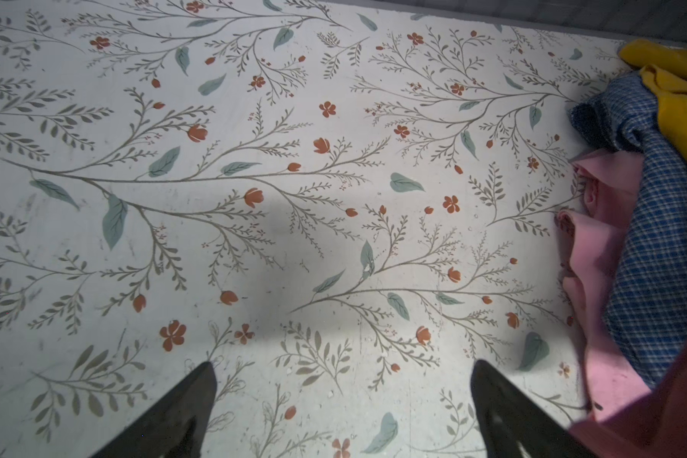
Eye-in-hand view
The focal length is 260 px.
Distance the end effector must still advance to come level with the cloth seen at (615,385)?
Approx. 6cm.

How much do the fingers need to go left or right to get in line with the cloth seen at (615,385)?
Maybe 20cm to the right.

